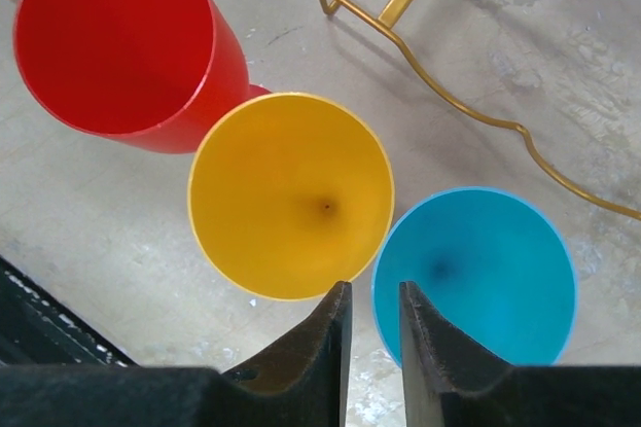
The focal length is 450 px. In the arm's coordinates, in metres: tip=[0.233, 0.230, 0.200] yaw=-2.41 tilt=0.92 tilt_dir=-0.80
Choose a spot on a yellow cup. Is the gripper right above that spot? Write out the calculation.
Yellow cup: pixel (290, 189)
Going straight down, the gripper lands at: (389, 267)
Gap right in the image ≈ -0.056 m
Gap up in the image ≈ 0.049 m
Image right, in the arm's axes = (cos(yaw), sin(yaw)) = (cos(-2.41), sin(-2.41)) = (-0.744, -0.668)
Image up, in the arm's axes = (-sin(yaw), cos(yaw)) = (0.668, -0.744)
Move = gap right × image right + gap up × image up = -0.056 × (-0.744, -0.668) + 0.049 × (0.668, -0.744) = (0.074, 0.001) m
Target = tip + move = (0.233, 0.230) + (0.074, 0.001) = (0.307, 0.231) m
Length of the move = √(0.074² + 0.001²) = 0.074 m
Lined up (within 0.02 m)? 0.074 ≥ 0.02, so no
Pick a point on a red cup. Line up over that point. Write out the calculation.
Red cup: pixel (127, 52)
Going straight down, the gripper lands at: (389, 267)
Gap right in the image ≈ -0.130 m
Gap up in the image ≈ 0.113 m
Image right, in the arm's axes = (cos(yaw), sin(yaw)) = (cos(-2.41), sin(-2.41)) = (-0.744, -0.668)
Image up, in the arm's axes = (-sin(yaw), cos(yaw)) = (0.668, -0.744)
Move = gap right × image right + gap up × image up = -0.130 × (-0.744, -0.668) + 0.113 × (0.668, -0.744) = (0.172, 0.003) m
Target = tip + move = (0.233, 0.230) + (0.172, 0.003) = (0.405, 0.233) m
Length of the move = √(0.172² + 0.003²) = 0.172 m
Already lined up (within 0.02 m)? 0.172 ≥ 0.02, so no
